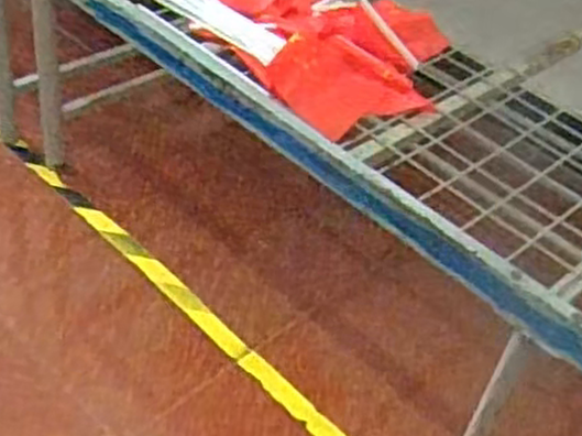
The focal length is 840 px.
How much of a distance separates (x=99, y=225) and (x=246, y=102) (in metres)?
0.545

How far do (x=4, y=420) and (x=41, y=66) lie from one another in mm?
691

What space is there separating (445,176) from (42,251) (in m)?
0.790

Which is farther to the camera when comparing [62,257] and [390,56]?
[62,257]

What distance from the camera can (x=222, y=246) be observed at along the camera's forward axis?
1583mm

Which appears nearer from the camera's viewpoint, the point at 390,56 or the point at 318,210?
the point at 390,56

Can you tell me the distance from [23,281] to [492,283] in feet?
2.864

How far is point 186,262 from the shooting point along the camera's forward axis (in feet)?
5.048

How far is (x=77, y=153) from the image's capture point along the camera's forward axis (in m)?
1.706

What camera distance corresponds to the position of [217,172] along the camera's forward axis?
1738 millimetres

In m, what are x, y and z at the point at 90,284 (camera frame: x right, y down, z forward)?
(-0.352, 0.117, 1.480)

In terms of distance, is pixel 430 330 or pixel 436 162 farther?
pixel 430 330

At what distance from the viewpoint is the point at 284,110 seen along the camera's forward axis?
1116mm

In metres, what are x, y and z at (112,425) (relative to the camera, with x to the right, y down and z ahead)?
(-0.265, 0.309, 1.248)

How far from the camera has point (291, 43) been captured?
117.9 centimetres

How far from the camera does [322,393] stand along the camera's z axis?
1352 mm

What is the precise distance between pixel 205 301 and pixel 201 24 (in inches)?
18.81

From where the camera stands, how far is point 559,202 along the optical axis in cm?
109.9

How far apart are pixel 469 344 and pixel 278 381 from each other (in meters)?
0.323

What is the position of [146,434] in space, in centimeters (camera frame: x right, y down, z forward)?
(-21.4, 32.1, 124.2)

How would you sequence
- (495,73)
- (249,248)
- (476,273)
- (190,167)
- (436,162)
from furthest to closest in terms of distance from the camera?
(190,167) > (249,248) > (495,73) > (436,162) > (476,273)

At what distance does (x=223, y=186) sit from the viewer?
170.2 centimetres

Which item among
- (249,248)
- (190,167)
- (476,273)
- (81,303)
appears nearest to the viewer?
(476,273)
